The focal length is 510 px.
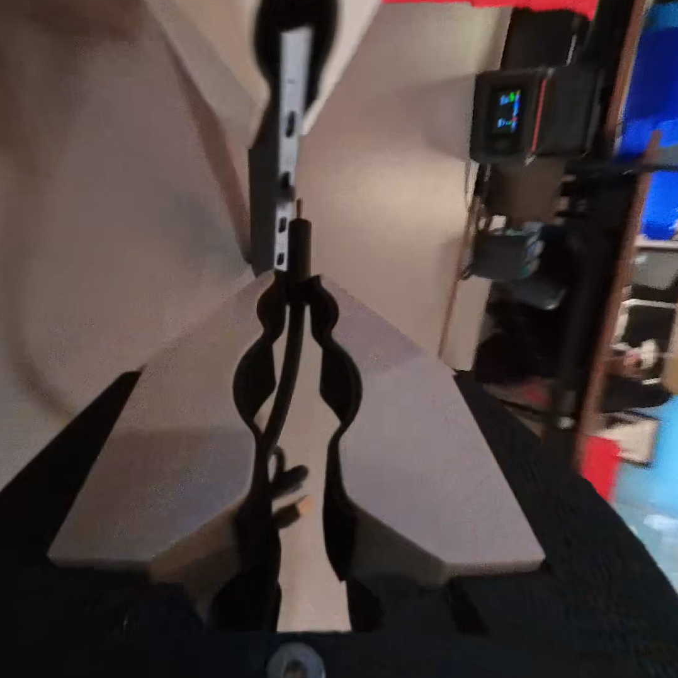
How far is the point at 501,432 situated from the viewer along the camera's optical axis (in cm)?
8.6

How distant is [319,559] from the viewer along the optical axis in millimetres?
358

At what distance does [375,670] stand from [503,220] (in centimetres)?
62.6

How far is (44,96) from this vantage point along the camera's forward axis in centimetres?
12.3

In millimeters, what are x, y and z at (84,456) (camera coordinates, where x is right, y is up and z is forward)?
(-40, -18, 77)

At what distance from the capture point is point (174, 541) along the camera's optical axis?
6.6 centimetres

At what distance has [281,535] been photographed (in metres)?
0.299

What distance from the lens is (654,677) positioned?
0.189 feet

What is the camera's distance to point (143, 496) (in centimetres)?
7.1

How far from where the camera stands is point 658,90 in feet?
5.295

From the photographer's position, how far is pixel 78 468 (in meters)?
0.075

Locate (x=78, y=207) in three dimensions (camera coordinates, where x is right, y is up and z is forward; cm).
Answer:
(-7.5, 3.8, 13.8)

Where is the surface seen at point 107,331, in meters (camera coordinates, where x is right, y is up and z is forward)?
(-0.075, 0.003, 0.156)

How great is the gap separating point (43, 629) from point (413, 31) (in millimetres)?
344
